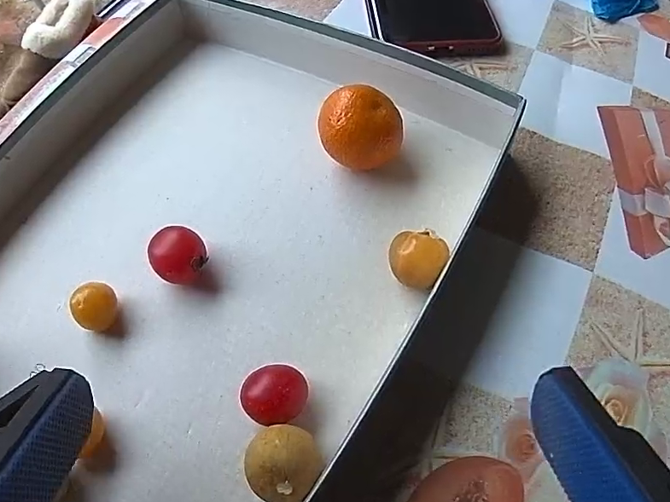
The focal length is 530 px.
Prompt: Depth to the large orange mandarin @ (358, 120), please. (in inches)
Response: ~8.5 inches

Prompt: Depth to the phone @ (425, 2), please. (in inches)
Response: ~11.6 inches

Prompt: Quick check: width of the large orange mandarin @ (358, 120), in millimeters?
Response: ~36 millimeters

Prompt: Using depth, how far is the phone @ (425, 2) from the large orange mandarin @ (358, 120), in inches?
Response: ~5.2 inches

